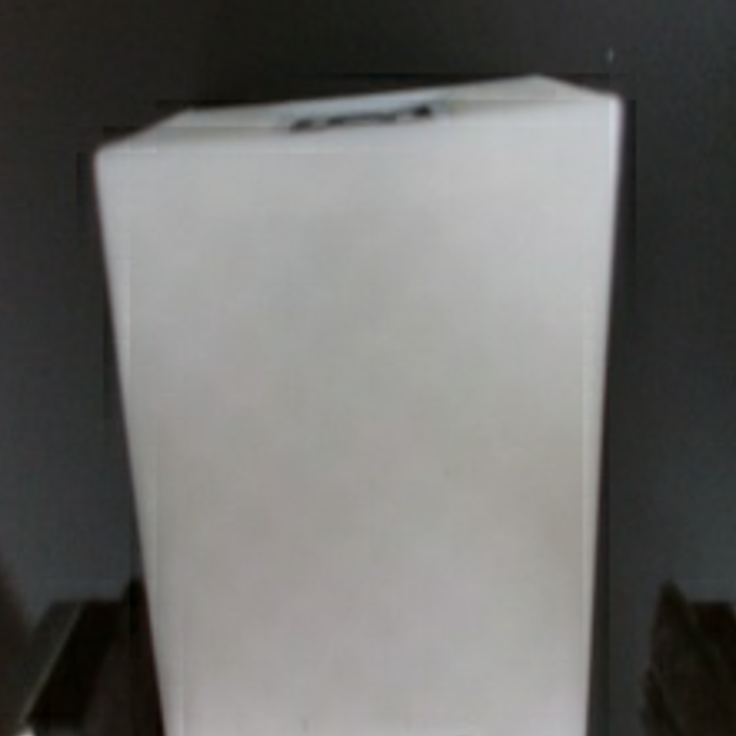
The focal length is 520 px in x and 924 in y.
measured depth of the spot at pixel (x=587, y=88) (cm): 8.6
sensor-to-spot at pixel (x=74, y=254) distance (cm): 9.2
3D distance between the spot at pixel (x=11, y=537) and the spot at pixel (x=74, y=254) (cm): 3.6
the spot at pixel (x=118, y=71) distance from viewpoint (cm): 8.6
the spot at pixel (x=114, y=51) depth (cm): 8.6
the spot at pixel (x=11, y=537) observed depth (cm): 10.3
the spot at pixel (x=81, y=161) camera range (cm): 8.9
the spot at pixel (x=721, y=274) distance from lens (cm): 9.2
